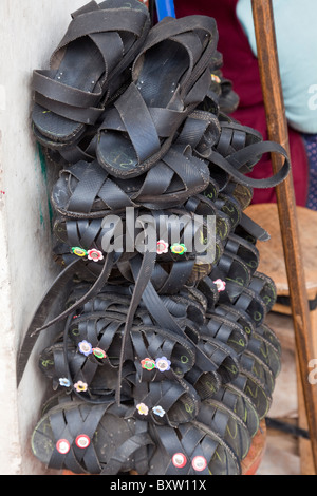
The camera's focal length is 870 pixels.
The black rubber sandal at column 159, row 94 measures 3.3 inches across.
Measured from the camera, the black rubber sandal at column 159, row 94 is 45.9 inches away.
